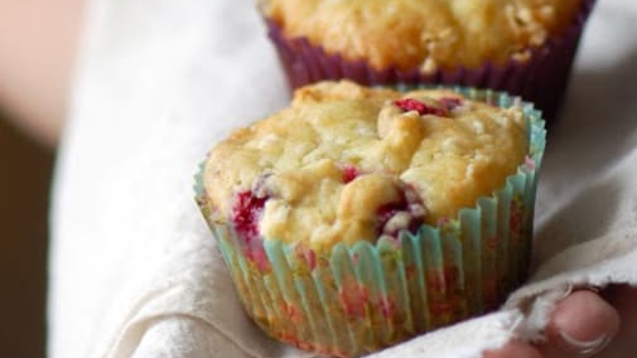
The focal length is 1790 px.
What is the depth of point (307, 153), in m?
0.351
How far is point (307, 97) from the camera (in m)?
0.370
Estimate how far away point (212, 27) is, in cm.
47.1
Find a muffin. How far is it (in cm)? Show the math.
Location: (375, 212)
Edge pixels: (221, 245), (534, 177)
Span in the image = √((534 - 221)² + (245 - 177)²) = 320 px
Real span ≈ 6.1 cm
Distance = focal length × real span / span in the image = 1790 × 6.1 / 320 = 34.1 cm
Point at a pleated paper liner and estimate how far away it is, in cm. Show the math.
Location: (390, 267)
Edge pixels: (249, 313), (531, 222)
Span in the image = √((531 - 249)² + (313 - 222)²) = 296 px
Real span ≈ 5.6 cm
Distance = focal length × real span / span in the image = 1790 × 5.6 / 296 = 33.9 cm
